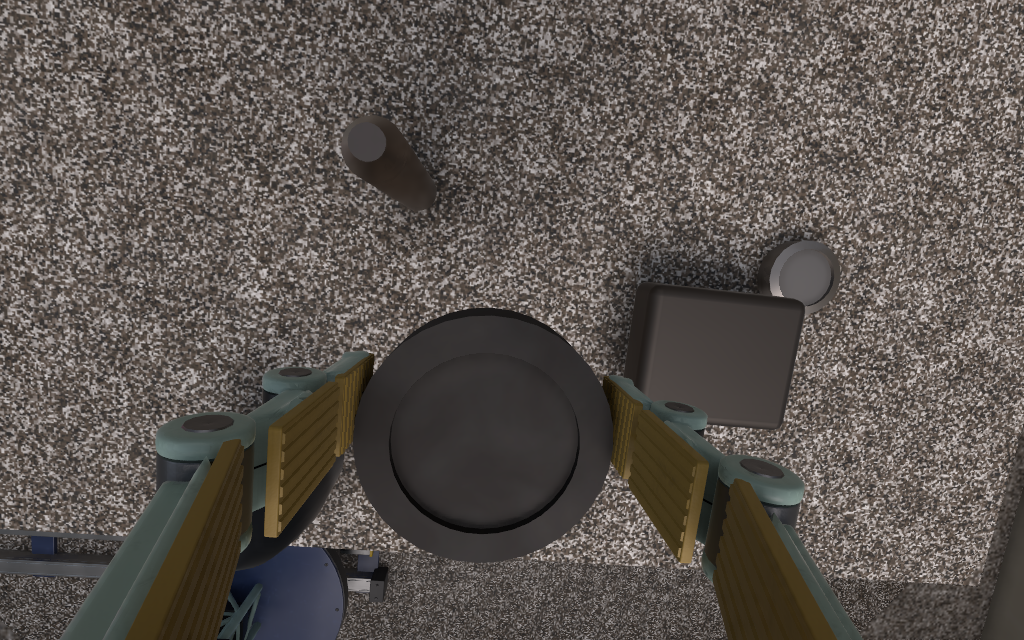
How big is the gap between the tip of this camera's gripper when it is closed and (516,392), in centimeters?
1.7

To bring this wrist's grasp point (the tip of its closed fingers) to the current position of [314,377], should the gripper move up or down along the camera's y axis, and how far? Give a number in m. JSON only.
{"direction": "up", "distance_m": 0.019}

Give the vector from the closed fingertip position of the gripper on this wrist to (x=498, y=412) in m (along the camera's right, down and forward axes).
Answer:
(0.005, 0.000, -0.006)

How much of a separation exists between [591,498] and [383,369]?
0.346 ft

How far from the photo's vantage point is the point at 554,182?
42.7 centimetres

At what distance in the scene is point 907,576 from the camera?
1.690ft

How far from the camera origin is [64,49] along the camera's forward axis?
38.5cm

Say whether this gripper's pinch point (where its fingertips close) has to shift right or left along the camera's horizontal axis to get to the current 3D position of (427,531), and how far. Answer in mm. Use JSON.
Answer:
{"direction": "left", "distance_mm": 26}

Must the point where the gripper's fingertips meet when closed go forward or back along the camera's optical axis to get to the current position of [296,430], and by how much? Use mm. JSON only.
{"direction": "back", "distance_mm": 70}

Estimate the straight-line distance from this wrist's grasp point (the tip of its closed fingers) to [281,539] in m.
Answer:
0.252

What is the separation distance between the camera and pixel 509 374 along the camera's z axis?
188 mm

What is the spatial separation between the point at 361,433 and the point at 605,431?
102 mm

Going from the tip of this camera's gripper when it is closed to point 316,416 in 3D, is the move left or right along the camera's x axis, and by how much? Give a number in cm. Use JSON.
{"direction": "left", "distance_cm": 5.2}

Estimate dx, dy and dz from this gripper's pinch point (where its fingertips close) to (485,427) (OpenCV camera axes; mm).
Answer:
(-1, 6, -5)

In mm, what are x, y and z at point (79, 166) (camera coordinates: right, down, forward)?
(-385, -137, 399)

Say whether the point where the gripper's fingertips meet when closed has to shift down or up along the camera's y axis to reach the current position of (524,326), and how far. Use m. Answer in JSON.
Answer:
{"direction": "up", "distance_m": 0.037}

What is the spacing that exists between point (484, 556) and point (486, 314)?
107 millimetres

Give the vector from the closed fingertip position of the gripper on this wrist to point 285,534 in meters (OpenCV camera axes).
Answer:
(-0.162, 0.124, 0.145)

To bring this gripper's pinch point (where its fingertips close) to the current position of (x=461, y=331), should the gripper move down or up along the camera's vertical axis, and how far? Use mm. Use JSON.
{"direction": "up", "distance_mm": 35}

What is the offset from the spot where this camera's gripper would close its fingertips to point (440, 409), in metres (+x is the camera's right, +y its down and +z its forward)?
(-0.020, -0.002, -0.008)
